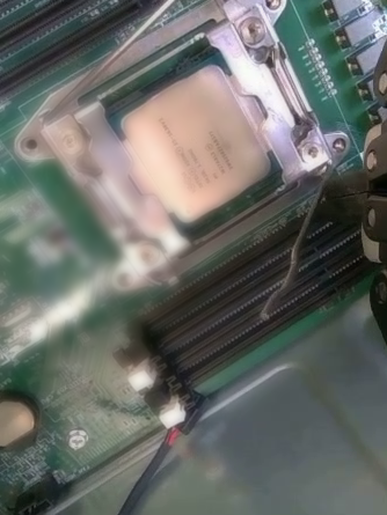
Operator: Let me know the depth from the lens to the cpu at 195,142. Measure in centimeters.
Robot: I'd say 15.3 cm.
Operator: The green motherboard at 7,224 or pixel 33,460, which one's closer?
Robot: The green motherboard at 7,224 is nearer.
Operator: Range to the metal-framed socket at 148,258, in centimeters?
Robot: Roughly 16.6 cm.
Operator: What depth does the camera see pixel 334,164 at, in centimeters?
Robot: I'd say 17.1 cm.
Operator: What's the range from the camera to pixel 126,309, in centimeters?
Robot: I'd estimate 17.6 cm.
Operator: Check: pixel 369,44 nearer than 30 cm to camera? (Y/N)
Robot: Y.
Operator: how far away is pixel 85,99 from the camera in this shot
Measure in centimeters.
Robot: The camera is 14.8 cm from pixel 85,99.
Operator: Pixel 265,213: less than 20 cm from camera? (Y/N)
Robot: Y.
